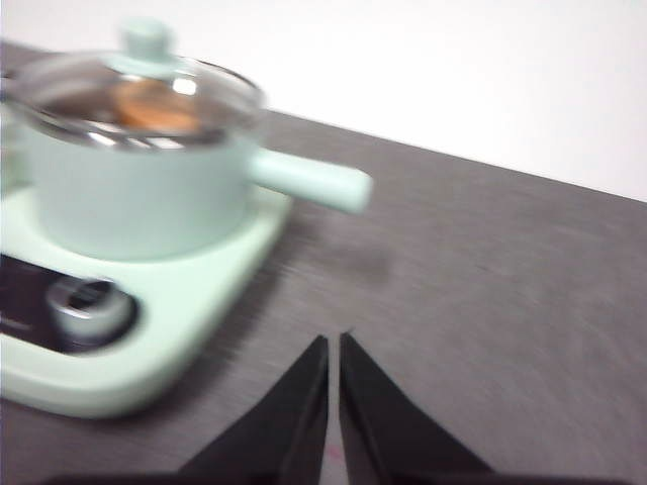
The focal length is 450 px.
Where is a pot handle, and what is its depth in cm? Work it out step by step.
Position in the image: (340, 187)
Opposite edges: (249, 169), (369, 194)
Span in the image = √((369 − 249)² + (194 − 169)²) = 123 px
Physical span ≈ 8.4 cm
Distance = focal length × physical span ÷ span in the image = 450 × 8.4 ÷ 123 = 30.7 cm
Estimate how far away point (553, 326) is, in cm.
40.0
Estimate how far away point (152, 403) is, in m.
0.276
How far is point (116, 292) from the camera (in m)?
0.247
